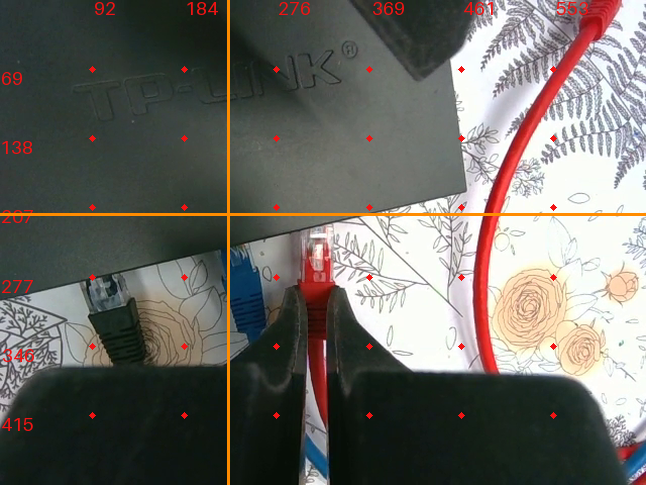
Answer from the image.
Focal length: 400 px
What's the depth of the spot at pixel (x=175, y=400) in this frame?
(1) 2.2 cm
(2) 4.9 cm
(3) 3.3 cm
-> (3)
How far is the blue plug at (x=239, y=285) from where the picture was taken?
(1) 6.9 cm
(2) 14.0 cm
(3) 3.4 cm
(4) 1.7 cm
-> (2)
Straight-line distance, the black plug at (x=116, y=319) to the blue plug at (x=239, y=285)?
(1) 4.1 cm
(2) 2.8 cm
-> (1)
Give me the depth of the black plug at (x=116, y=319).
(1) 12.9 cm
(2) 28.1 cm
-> (1)
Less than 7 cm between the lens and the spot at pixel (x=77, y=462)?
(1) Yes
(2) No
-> (1)
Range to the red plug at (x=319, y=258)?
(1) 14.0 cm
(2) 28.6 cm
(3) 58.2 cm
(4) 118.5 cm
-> (1)
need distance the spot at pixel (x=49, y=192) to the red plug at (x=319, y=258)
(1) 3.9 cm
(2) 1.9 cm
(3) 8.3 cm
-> (3)
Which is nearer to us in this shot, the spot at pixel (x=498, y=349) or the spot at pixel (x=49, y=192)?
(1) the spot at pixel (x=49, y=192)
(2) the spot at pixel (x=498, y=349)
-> (1)
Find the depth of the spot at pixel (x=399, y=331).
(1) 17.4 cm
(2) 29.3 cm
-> (1)
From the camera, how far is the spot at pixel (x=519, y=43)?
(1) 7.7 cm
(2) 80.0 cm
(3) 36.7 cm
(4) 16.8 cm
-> (4)
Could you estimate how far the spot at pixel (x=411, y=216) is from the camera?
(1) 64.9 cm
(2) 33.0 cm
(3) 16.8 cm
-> (3)
